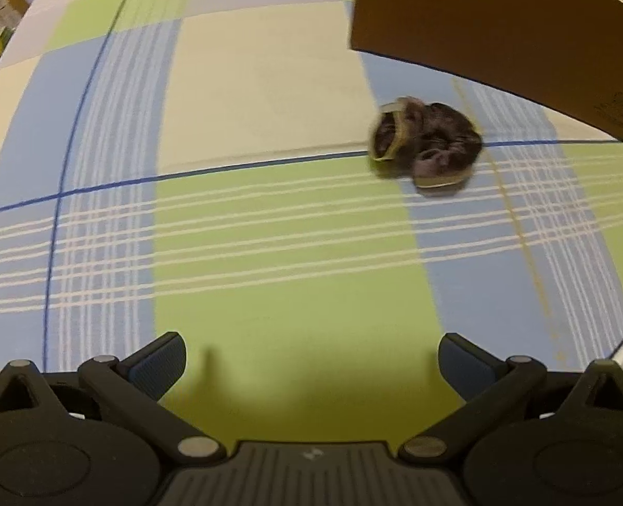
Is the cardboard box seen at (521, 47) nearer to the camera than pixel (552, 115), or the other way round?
the cardboard box seen at (521, 47)

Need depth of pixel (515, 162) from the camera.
236 millimetres

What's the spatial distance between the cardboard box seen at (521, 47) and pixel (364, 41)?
117 millimetres

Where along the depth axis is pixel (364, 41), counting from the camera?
257 millimetres

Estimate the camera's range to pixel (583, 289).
202 millimetres

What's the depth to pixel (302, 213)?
216 millimetres

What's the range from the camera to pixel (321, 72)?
258 millimetres

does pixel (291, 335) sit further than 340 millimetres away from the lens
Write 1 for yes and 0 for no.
0

